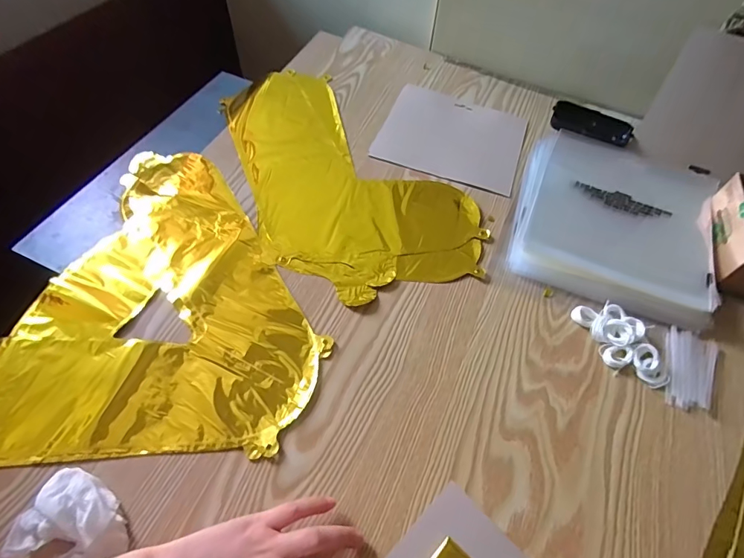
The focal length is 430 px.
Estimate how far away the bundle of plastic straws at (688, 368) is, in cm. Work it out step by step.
Edge pixels: (689, 330), (689, 409)
True size ≈ 7.8 cm
Size in the image = 409 - 330 = 79 px
Distance from the camera = focal length × true size / size in the image = 430 × 7.8 / 79 = 42.5 cm
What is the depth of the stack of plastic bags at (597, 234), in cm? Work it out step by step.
Edge pixels: (516, 201), (714, 264)
True size ≈ 25.1 cm
Size in the image = √((714 - 516)² + (264 - 201)²) = 208 px
Distance from the camera = focal length × true size / size in the image = 430 × 25.1 / 208 = 51.9 cm
